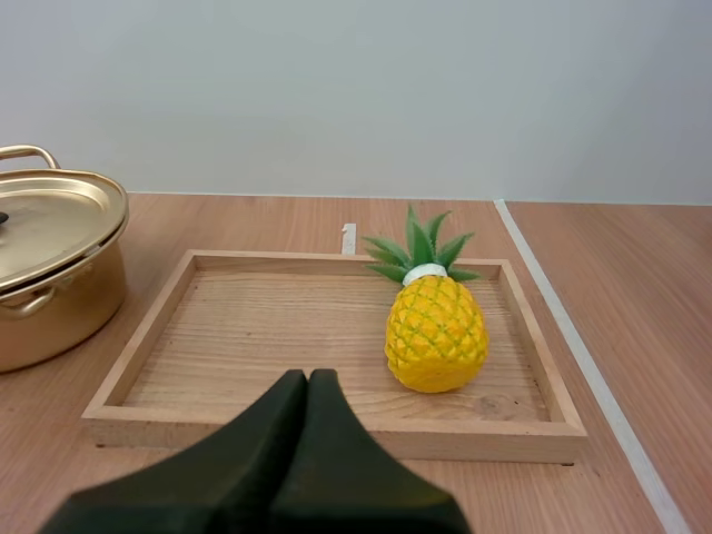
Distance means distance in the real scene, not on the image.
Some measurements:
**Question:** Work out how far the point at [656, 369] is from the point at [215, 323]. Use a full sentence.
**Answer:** The actual distance between the point at [656, 369] and the point at [215, 323] is close to 11.8 inches.

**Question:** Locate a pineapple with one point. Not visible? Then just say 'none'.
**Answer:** [436, 335]

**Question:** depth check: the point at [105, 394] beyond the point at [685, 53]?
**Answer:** No.

